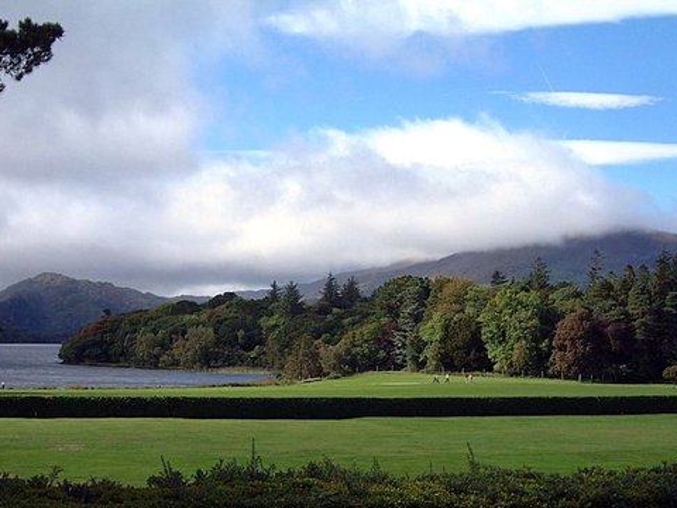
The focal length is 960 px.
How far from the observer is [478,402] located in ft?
163

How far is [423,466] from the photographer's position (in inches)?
952

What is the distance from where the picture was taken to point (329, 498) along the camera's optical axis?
1107cm

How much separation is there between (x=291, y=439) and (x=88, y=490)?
2266 centimetres

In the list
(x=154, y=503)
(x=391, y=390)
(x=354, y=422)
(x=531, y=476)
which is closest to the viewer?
(x=154, y=503)

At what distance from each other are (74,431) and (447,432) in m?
14.3

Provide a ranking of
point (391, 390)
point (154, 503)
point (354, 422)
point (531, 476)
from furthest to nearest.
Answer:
point (391, 390), point (354, 422), point (531, 476), point (154, 503)

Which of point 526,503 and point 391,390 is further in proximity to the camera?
point 391,390

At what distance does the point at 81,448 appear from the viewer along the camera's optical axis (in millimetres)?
29047

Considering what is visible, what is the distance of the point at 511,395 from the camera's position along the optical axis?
54.9 m

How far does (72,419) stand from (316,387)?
116 ft

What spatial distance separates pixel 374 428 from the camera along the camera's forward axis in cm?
4032

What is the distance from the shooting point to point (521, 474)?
13.2m

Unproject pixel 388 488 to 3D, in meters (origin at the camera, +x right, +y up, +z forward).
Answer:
(0.62, -2.88, 11.75)

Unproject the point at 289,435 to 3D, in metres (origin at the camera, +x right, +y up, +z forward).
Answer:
(-1.81, -6.77, 35.86)

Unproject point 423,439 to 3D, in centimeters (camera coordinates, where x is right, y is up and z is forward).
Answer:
(305, -661, 3411)

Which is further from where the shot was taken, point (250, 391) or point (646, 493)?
point (250, 391)

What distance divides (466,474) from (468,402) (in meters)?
37.7

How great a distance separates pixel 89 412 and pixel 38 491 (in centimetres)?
3653

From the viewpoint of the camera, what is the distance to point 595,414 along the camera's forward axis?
51016 mm

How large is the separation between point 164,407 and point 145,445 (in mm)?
16694

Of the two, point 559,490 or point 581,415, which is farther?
point 581,415

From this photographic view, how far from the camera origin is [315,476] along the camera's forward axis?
1283cm
